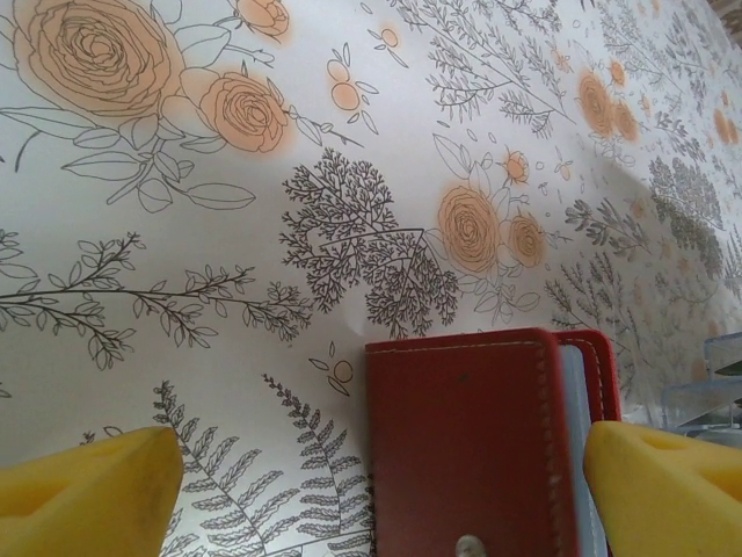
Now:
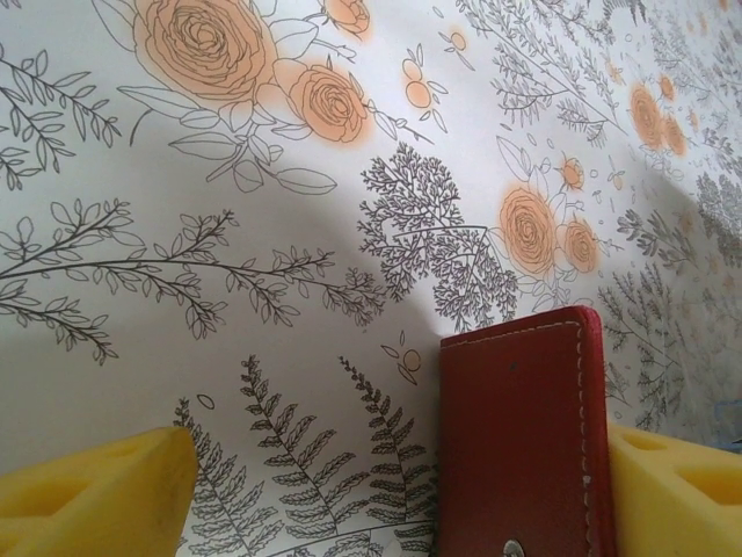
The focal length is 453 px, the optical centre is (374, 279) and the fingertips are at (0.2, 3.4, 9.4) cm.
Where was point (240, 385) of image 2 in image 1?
[153, 413]
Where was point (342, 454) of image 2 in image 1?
[269, 472]
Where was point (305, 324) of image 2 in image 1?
[224, 344]
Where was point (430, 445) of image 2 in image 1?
[365, 454]
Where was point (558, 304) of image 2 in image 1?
[502, 302]
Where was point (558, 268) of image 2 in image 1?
[501, 265]
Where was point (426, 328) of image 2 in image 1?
[358, 338]
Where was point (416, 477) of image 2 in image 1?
[351, 488]
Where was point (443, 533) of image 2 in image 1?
[381, 540]
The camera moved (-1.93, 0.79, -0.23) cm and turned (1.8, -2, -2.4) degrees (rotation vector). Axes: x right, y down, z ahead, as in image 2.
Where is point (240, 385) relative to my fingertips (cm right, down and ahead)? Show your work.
Same point in image 1: (153, 413)
Lens distortion: small
Corrected for the turn = (153, 413) rotated by (-1.8, 2, 2.4) degrees = (165, 417)
Parallax in x = 165 − 240 = -75 px
Pixels from centre = 165 − 374 = -209 px
Depth = (focal length × move right − pixels from centre × move ahead) / parallax = (453 × (-1.93) − (-209) × (-0.23)) / (-75) = (-874.29 − 48.07) / (-75) = -922.36 / (-75) = 12.3 cm
Right of the camera = (x − centre x) × depth / focal length = (240 − 374) × 12.3 / 453 = -3.6 cm
Down from the camera = (y − centre y) × depth / focal length = (385 − 279) × 12.3 / 453 = 2.9 cm
From the fingertips = (right, down, depth) − fingertips = (-3.6, 2.9, 12.3) − (0.2, 3.4, 9.4) = (-3.8, -0.5, 2.9) cm
If I closed now, would that point be between the fingertips? no
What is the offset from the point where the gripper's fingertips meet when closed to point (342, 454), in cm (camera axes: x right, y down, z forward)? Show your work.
Same point in image 1: (269, 472)
Lens distortion: small
Corrected for the turn = (269, 472) rotated by (-1.8, 2, 2.4) degrees = (276, 483)
Parallax in x = 276 − 342 = -66 px
Pixels from centre = 276 − 374 = -98 px
Depth = (focal length × move right − pixels from centre × move ahead) / parallax = (453 × (-1.93) − (-98) × (-0.23)) / (-66) = (-874.29 − 22.54) / (-66) = -896.83 / (-66) = 13.6 cm
Right of the camera = (x − centre x) × depth / focal length = (342 − 374) × 13.6 / 453 = -1.0 cm
Down from the camera = (y − centre y) × depth / focal length = (454 − 279) × 13.6 / 453 = 5.3 cm
From the fingertips = (right, down, depth) − fingertips = (-1.0, 5.3, 13.6) − (0.2, 3.4, 9.4) = (-1.2, 1.9, 4.2) cm
If I closed now, would that point be between the fingertips? no
